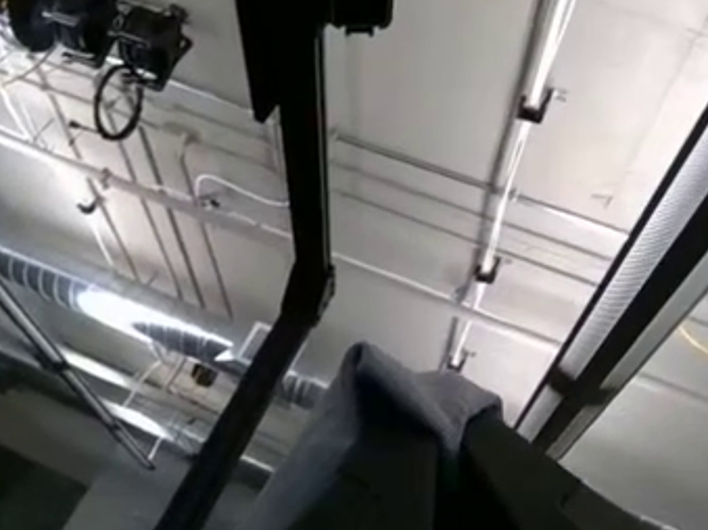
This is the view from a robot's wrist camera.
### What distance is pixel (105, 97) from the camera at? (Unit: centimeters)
Roughly 317.6cm

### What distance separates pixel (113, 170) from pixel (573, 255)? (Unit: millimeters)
Roughly 2455mm

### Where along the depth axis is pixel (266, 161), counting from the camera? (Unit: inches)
Roughly 127.2in

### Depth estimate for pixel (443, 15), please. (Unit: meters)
Roughly 2.216m

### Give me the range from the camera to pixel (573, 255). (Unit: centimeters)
Roughly 283.4cm

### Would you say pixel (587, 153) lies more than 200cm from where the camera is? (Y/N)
Y

